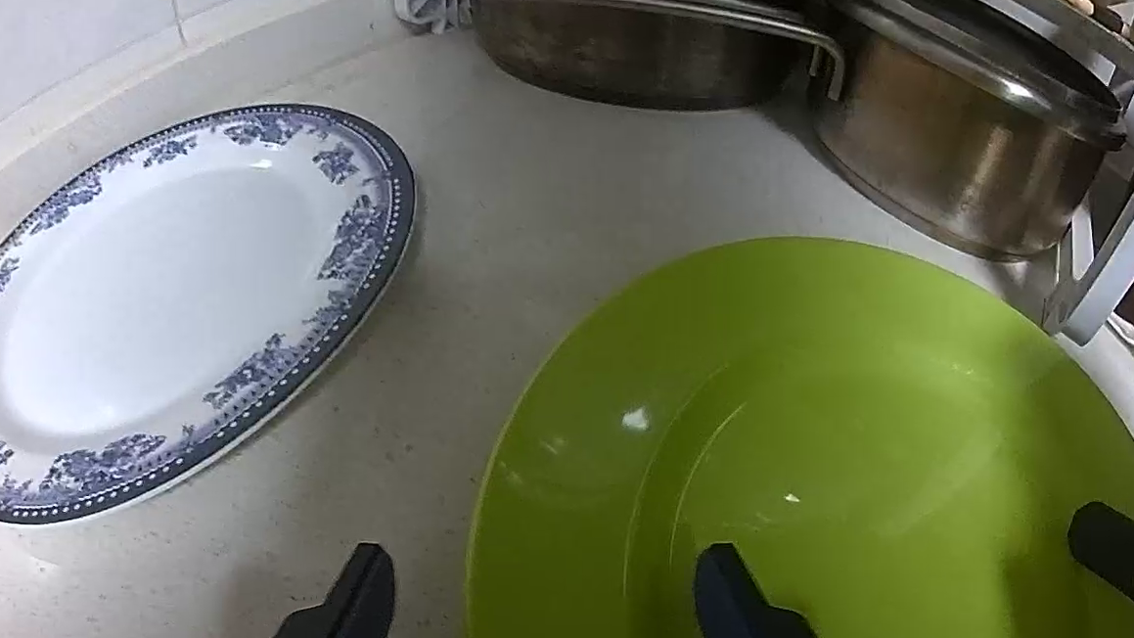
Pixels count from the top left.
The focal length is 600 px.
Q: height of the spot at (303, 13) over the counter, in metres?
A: 0.038 meters.
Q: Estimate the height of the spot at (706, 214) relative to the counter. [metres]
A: 0.000 meters.
